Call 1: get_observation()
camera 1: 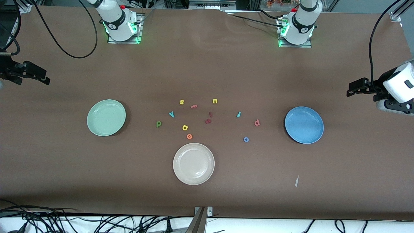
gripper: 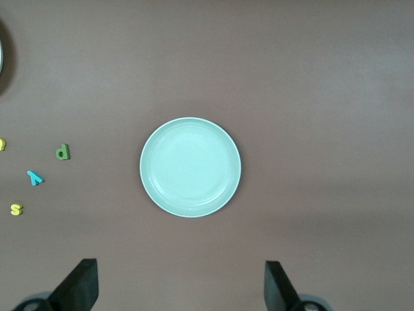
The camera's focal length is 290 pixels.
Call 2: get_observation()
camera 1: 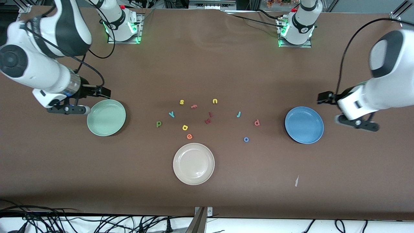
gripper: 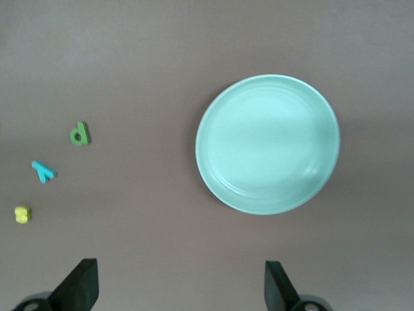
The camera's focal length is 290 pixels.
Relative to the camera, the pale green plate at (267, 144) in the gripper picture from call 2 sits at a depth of 41.2 cm.
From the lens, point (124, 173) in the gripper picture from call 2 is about 42.7 cm away.
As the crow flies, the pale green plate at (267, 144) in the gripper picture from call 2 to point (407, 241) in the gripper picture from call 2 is 29.0 cm.
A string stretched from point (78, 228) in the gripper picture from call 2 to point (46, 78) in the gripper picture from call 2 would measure 23.2 cm.
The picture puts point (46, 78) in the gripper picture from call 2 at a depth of 38.9 cm.
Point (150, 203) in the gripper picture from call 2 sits 44.1 cm from the camera.
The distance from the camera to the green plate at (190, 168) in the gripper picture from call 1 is 57.3 cm.
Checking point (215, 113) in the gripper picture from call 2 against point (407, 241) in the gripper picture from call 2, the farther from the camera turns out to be point (407, 241) in the gripper picture from call 2.
